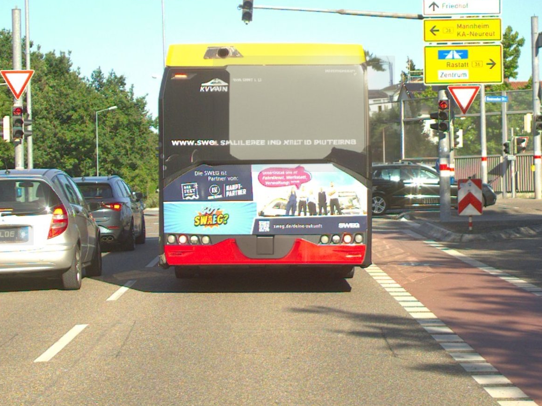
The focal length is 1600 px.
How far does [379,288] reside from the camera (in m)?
20.4

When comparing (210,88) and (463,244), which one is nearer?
(210,88)

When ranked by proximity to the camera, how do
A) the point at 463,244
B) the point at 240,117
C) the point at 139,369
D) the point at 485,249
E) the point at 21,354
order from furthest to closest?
the point at 463,244, the point at 485,249, the point at 240,117, the point at 21,354, the point at 139,369

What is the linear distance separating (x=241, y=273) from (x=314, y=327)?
5086 mm

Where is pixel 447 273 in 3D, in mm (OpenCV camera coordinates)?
(2576, 1025, 23351)

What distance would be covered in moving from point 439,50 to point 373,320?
81.1 ft

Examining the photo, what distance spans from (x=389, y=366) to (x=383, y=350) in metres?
1.20

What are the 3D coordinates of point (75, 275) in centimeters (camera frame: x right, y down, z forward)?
(-251, 93, 2065)

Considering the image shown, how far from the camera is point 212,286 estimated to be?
21.0 m

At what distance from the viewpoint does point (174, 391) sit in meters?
11.3

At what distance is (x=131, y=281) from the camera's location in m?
22.3

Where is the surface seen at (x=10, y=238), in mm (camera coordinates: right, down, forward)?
(-3339, 443, 20555)

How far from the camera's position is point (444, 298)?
61.8ft

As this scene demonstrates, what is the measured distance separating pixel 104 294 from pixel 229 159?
2391 mm

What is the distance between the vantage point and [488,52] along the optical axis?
1591 inches

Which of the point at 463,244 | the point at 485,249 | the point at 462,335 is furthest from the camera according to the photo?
the point at 463,244

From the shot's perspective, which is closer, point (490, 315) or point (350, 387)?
point (350, 387)

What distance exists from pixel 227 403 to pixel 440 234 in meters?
24.2

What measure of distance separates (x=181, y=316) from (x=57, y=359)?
3.64 meters

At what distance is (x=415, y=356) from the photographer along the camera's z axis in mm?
13292

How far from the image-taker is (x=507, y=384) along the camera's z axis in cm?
1160

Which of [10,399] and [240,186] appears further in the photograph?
[240,186]

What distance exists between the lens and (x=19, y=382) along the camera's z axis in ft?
38.8
